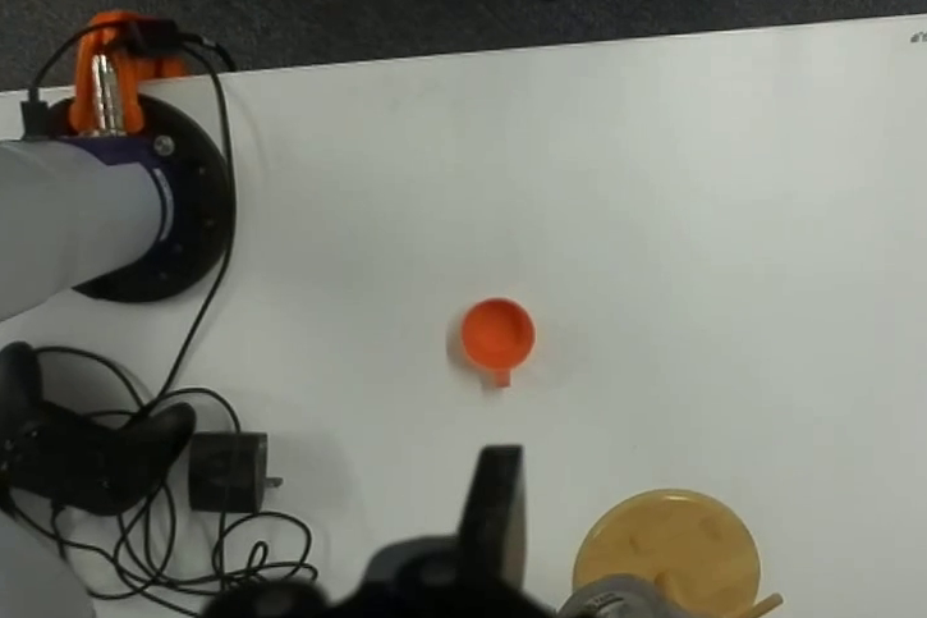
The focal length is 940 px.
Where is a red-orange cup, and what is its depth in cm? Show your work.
Position in the image: (498, 333)
Edge pixels: (469, 370), (519, 303)
Size in pixels = sqrt((519 - 469)^2 + (370 - 303)^2) = 84 px
Actual size ≈ 6.7 cm
Depth = focal length * actual size / size in pixels = 940 * 6.7 / 84 = 75.0 cm
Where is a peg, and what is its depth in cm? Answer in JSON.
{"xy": [762, 609], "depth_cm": 83.5}
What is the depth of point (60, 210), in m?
0.533
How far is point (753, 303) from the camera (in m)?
0.775
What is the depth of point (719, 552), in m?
0.815
